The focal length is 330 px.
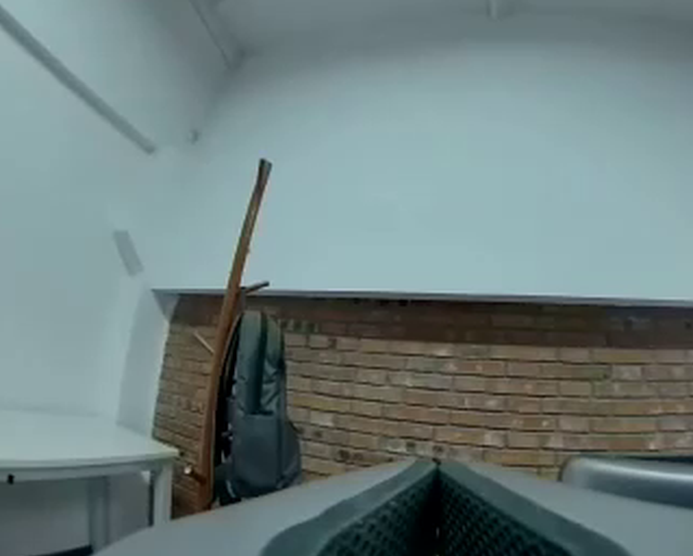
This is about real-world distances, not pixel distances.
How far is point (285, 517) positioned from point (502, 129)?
54.93 inches

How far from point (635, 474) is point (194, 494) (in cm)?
174.0

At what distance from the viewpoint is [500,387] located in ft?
3.18

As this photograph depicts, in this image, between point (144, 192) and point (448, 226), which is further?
point (144, 192)

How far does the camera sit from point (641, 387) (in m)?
0.76

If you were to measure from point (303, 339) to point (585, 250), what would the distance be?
110.8cm

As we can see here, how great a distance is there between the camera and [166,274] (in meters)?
1.61

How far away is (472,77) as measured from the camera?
129.2cm

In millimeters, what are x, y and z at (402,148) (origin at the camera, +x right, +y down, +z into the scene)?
(214, -533, 1290)

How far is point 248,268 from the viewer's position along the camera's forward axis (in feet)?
4.59

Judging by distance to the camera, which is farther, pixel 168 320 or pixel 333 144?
pixel 168 320

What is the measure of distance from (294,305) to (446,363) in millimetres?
680

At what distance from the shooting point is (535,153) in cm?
104.9

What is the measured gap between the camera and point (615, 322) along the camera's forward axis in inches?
33.99

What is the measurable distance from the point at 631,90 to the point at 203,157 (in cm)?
216.6

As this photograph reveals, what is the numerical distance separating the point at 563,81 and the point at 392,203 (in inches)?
37.31

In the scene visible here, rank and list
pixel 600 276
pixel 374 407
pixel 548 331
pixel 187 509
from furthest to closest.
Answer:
pixel 187 509, pixel 374 407, pixel 548 331, pixel 600 276

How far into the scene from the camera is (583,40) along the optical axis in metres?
1.13

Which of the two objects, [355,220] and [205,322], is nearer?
[355,220]

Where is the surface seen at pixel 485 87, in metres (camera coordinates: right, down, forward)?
(0.564, -0.854, 1.242)

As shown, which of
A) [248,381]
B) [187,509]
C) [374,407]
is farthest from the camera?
[187,509]

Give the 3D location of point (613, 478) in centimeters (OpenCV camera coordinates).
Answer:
(9.1, 7.3, 7.8)

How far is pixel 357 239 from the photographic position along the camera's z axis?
4.025 feet
